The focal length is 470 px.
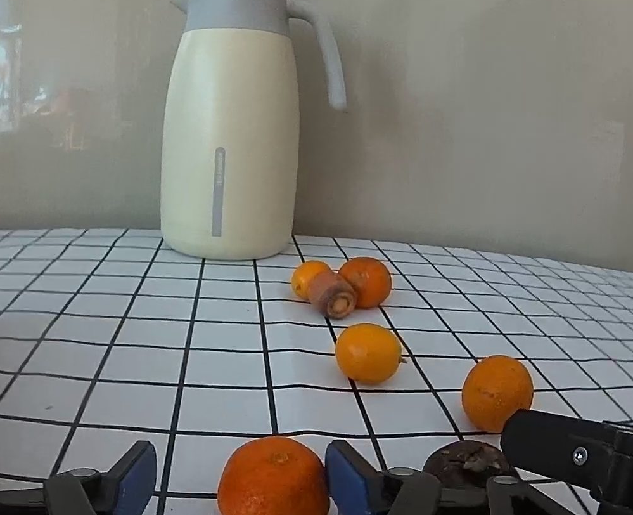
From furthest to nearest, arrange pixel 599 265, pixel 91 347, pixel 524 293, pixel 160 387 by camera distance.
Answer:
1. pixel 599 265
2. pixel 524 293
3. pixel 91 347
4. pixel 160 387

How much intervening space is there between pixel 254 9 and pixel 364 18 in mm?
188

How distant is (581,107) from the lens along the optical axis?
0.591 m

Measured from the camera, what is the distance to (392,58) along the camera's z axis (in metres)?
0.541

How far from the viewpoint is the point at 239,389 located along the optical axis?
0.240 meters

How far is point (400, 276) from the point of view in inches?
17.86

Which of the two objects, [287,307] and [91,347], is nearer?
[91,347]

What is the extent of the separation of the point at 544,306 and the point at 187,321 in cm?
33.6

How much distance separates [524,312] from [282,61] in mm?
315

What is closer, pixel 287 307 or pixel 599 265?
pixel 287 307

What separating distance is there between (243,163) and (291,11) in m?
0.162

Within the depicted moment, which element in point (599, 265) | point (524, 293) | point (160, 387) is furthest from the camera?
point (599, 265)

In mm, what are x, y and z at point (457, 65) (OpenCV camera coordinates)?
(184, -248, 554)

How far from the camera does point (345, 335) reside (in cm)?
25.8

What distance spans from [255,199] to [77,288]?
0.174m

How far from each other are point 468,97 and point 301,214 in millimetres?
266

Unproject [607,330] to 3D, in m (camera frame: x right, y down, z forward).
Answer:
(0.288, 0.056, 0.398)

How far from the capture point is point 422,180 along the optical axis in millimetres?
587

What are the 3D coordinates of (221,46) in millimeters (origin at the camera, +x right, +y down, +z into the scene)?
(-76, -190, 387)

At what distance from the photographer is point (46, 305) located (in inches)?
11.96

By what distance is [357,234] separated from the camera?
59.3 cm

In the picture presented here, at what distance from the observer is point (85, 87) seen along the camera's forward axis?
1.620 ft
